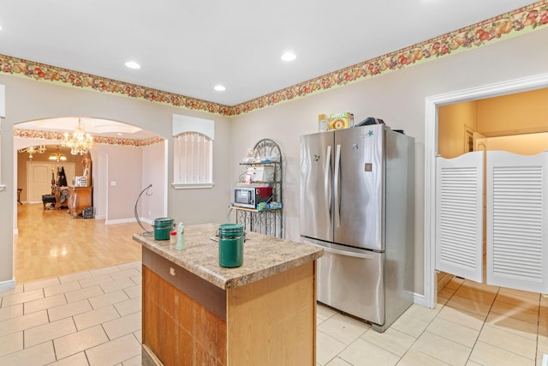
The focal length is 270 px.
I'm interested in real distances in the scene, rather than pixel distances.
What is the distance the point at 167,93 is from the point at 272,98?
1707mm

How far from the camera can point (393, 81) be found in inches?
117

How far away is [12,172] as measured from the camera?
3.05m

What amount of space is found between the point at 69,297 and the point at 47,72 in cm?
273

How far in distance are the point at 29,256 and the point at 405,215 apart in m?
5.79

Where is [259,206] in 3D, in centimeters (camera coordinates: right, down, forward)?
(-22, 34, 388)

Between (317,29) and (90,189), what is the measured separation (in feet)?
30.8

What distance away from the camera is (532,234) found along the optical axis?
2256mm

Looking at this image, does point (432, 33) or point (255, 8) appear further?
point (432, 33)

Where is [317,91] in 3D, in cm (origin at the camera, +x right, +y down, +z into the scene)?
(60, -128, 372)

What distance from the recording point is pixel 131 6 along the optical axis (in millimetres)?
2150

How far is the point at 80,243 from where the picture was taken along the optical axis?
5.40 metres

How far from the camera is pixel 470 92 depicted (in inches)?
97.6

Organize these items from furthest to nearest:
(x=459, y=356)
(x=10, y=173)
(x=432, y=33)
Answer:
1. (x=10, y=173)
2. (x=432, y=33)
3. (x=459, y=356)

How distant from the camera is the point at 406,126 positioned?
290 centimetres

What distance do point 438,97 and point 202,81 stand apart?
296 centimetres

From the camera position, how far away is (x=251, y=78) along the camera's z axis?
146 inches

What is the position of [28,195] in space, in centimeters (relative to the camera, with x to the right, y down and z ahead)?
(-1172, 61, 1271)

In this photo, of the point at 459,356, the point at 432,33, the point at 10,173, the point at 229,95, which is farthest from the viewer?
the point at 229,95

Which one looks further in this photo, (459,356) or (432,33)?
(432,33)

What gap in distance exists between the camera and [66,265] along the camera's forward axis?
4105mm

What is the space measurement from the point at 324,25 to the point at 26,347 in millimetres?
3692

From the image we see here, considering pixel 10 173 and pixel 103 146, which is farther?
pixel 103 146
